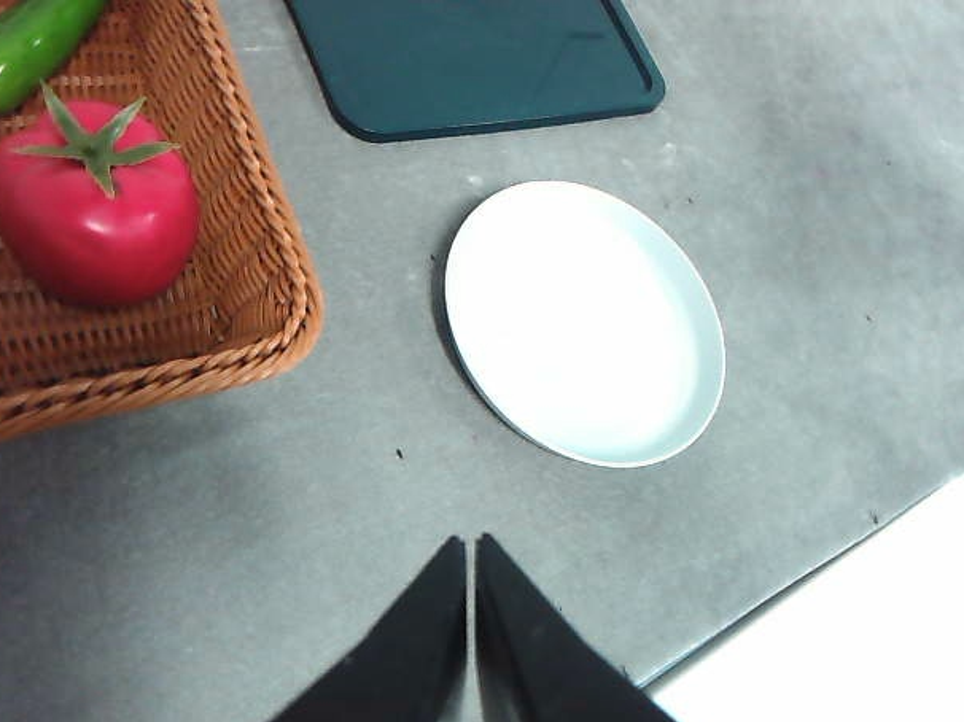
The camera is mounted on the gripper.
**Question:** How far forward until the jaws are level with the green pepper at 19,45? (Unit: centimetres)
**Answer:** The along-axis distance from the fingertips to the green pepper at 19,45 works out to 25.8 cm.

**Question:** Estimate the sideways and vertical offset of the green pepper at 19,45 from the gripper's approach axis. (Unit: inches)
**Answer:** To center the green pepper at 19,45 on the tool axis, the gripper moves 8.2 in to the left and 3.9 in up.

